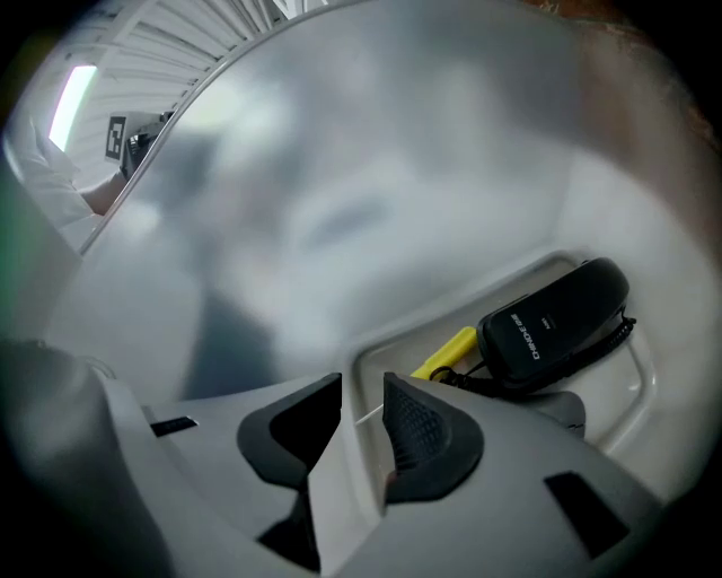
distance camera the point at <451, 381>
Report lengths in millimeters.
122 millimeters or so.
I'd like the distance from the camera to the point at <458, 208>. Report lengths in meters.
That's 0.235 meters.
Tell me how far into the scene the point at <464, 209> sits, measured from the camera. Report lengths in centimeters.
About 23.1 centimeters.
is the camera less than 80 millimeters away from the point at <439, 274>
nope
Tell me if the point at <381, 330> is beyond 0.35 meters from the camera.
nope
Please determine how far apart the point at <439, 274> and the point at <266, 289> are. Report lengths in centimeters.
The distance is about 29.5 centimeters.
